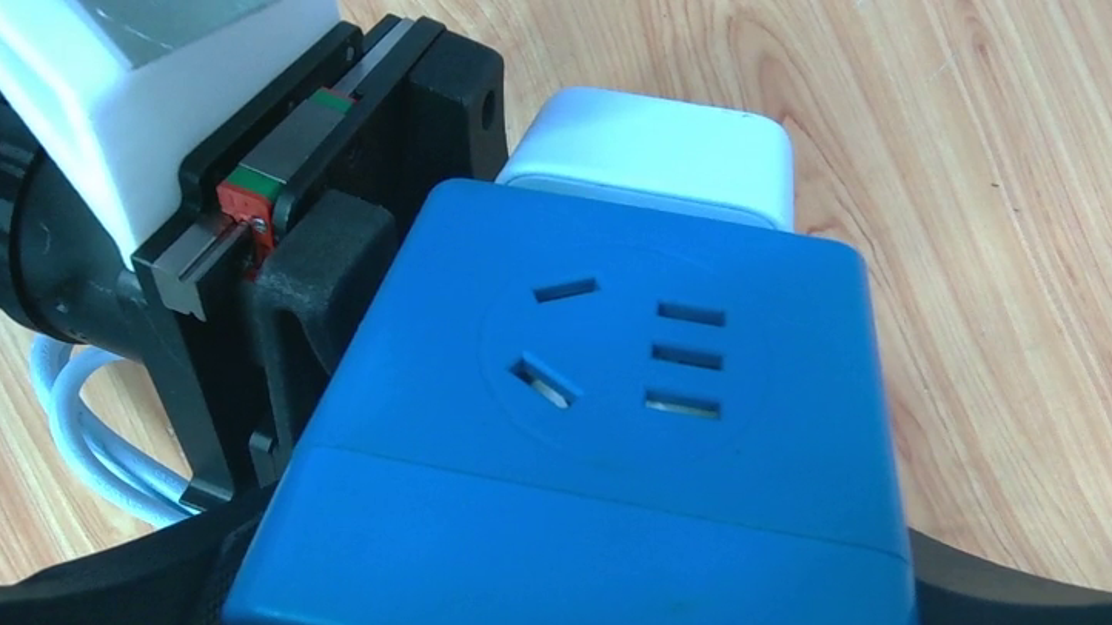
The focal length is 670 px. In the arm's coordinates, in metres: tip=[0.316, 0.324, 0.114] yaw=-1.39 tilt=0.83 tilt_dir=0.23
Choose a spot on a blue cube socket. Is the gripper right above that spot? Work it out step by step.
Blue cube socket: at (578, 550)
Spot straight below the gripper: (553, 452)
Gap right in the image ~ 0.011 m
Gap up in the image ~ 0.005 m, ignoring height (the point only appears below the landing spot because of the viewpoint)
Image right, in the arm's axes = (cos(yaw), sin(yaw)) = (cos(-1.39), sin(-1.39)) = (0.180, -0.984)
Image up, in the arm's axes = (-sin(yaw), cos(yaw)) = (0.984, 0.180)
Move = gap right * image right + gap up * image up = 0.011 * (0.180, -0.984) + 0.005 * (0.984, 0.180) = (0.007, -0.010) m
Goal = tip + move = (0.316, 0.324) + (0.007, -0.010) = (0.323, 0.314) m
Distance to move = sqrt(0.007**2 + (-0.010)**2) = 0.012 m
Lined up (within 0.02 m)? 0.012 < 0.02, so yes
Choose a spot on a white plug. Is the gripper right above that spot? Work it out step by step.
White plug: at (619, 147)
Spot straight below the gripper: (553, 452)
Gap right in the image ~ 0.015 m
Gap up in the image ~ 0.054 m
Image right, in the arm's axes = (cos(yaw), sin(yaw)) = (cos(-1.39), sin(-1.39)) = (0.180, -0.984)
Image up, in the arm's axes = (-sin(yaw), cos(yaw)) = (0.984, 0.180)
Move = gap right * image right + gap up * image up = 0.015 * (0.180, -0.984) + 0.054 * (0.984, 0.180) = (0.056, -0.005) m
Goal = tip + move = (0.316, 0.324) + (0.056, -0.005) = (0.372, 0.319) m
Distance to move = sqrt(0.056**2 + (-0.005)**2) = 0.056 m
Lined up (within 0.02 m)? 0.056 >= 0.02, so no
